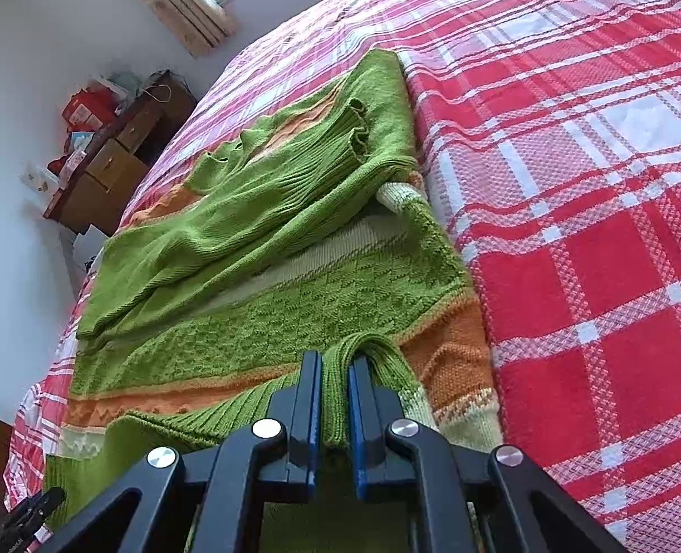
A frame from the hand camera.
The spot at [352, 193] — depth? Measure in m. 0.165m
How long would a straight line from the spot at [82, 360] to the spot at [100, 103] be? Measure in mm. 2290mm
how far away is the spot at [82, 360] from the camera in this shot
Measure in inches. 11.5in
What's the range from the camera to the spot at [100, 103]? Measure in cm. 167.0cm
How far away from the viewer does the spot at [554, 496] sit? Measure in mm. 50mm
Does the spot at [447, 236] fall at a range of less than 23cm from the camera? Yes
